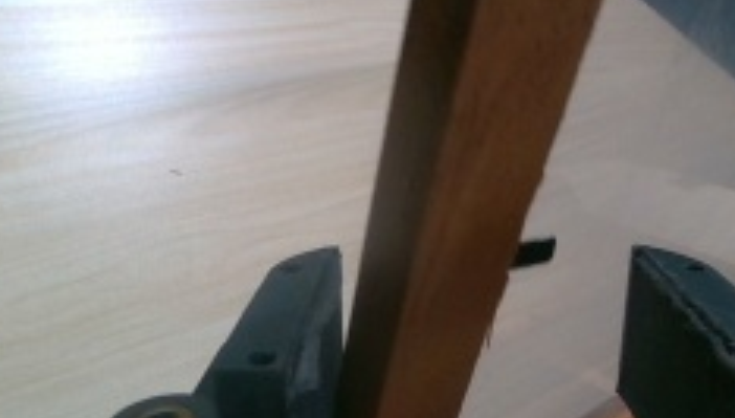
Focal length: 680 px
1. What depth does the camera see the spot at column 312, row 39 at? (Unit: mm) Format: JSON
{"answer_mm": 377}
2. I wonder if the spot at column 636, row 378 is further away from the camera than the spot at column 80, row 234. Format: JSON
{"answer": false}
3. Depth estimate for the spot at column 538, row 61, please. (Unit: mm) Format: JSON
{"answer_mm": 57}
4. How far off is the spot at column 425, row 325 from whoever took this picture? (Unit: mm) Format: JSON
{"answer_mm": 71}
5. Along the viewing direction, how far away is the spot at column 14, row 372? (Unit: mm) Format: JSON
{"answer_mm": 205}
6. Estimate depth: the spot at column 133, row 243. (Unit: mm) Format: JSON
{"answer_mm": 250}
